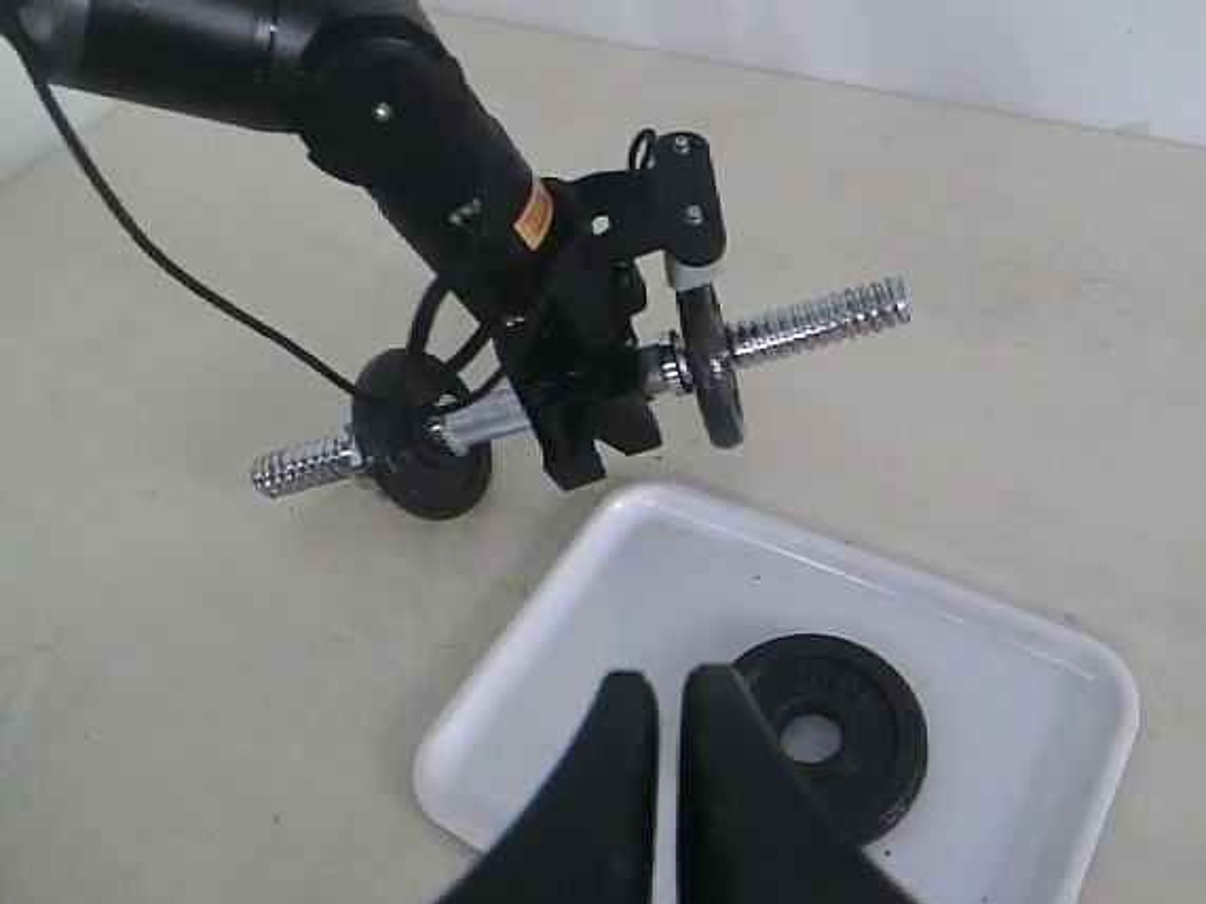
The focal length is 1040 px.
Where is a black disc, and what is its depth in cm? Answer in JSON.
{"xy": [805, 676], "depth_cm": 44.4}
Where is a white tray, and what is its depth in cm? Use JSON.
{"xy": [679, 579], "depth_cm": 50.4}
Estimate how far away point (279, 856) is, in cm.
45.0
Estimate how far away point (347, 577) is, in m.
0.544
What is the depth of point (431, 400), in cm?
50.4
